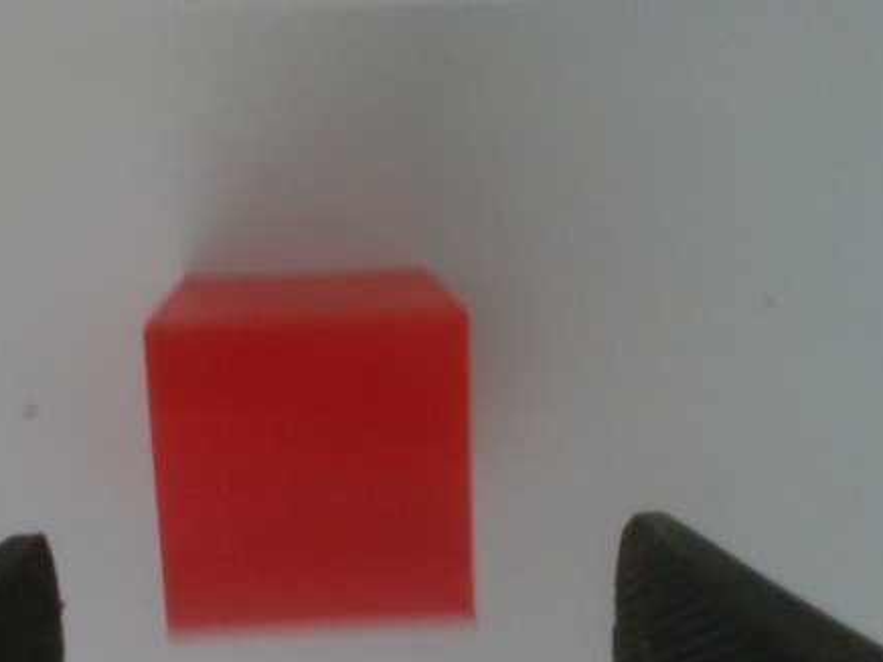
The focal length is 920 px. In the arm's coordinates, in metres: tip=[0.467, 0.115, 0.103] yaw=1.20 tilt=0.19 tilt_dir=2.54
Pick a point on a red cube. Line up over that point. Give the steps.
Red cube: pixel (310, 450)
Spot straight below the gripper: (333, 537)
Gap right in the picture ~ -0.003 m
Gap up in the picture ~ 0.014 m
Picture right, in the arm's axes = (cos(yaw), sin(yaw)) = (cos(1.20), sin(1.20)) = (0.362, 0.932)
Picture up, in the arm's axes = (-sin(yaw), cos(yaw)) = (-0.932, 0.362)
Move = gap right * picture right + gap up * picture up = -0.003 * (0.362, 0.932) + 0.014 * (-0.932, 0.362) = (-0.014, 0.002) m
Target = tip + move = (0.467, 0.115) + (-0.014, 0.002) = (0.453, 0.117) m
Distance to move = sqrt((-0.014)**2 + 0.002**2) = 0.014 m
Already lined up (within 0.02 m)? 0.014 < 0.02, so yes
